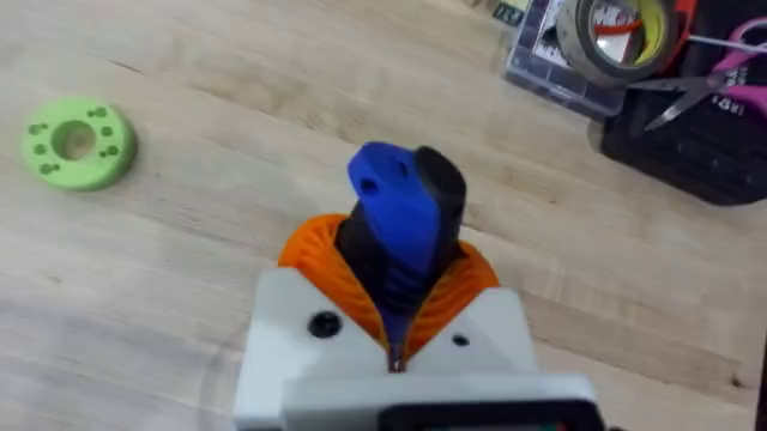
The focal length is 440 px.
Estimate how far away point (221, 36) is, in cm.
44.9
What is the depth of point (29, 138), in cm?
39.1
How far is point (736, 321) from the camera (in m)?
0.489
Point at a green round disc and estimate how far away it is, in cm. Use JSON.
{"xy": [78, 143], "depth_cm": 41.4}
